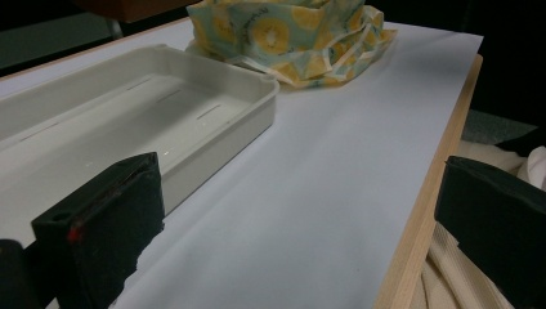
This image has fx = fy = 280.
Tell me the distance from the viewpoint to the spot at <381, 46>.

42 centimeters

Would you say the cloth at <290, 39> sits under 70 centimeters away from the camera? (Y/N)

Y

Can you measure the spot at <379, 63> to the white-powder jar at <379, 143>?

The camera can't see the white-powder jar from here.

